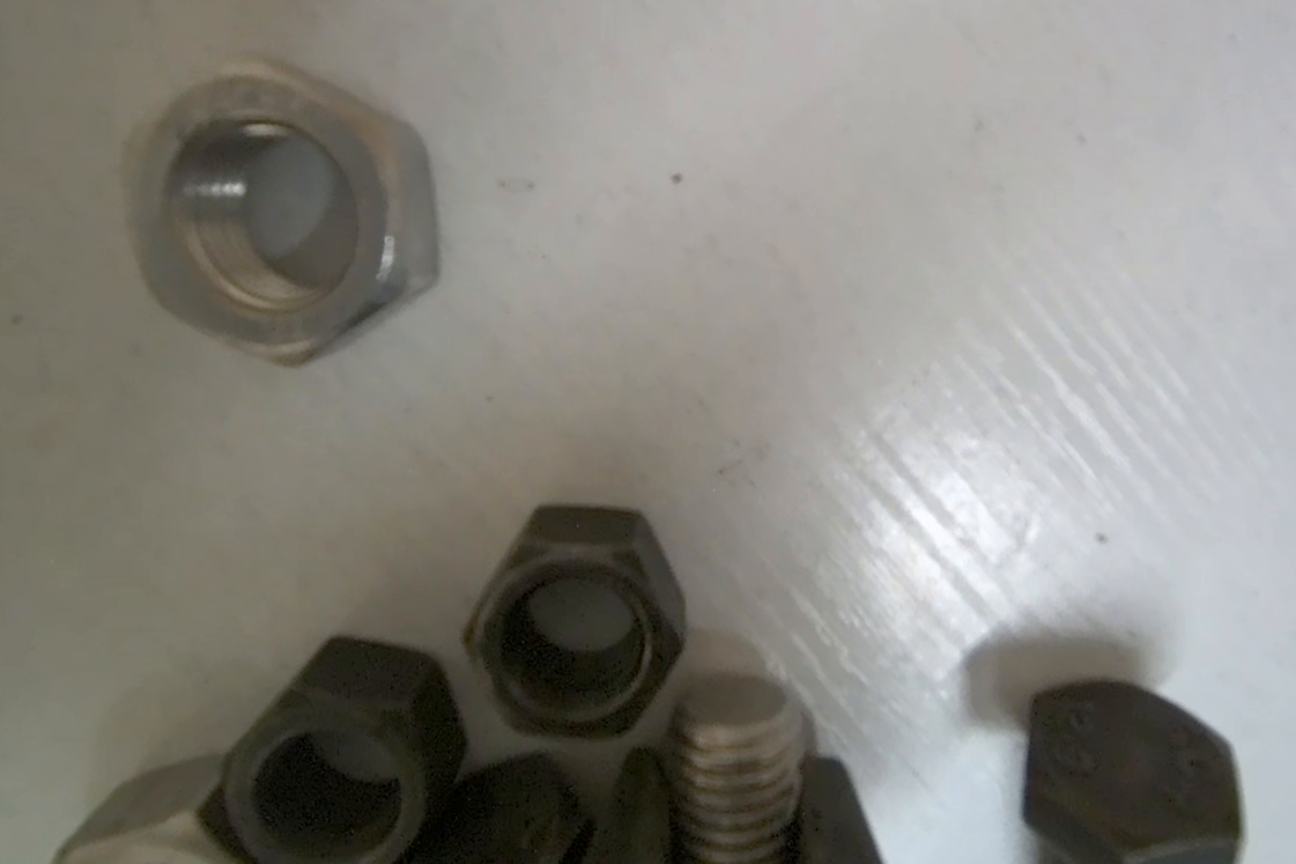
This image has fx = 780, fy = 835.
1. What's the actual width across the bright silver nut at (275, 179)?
Just about 2.7 cm.
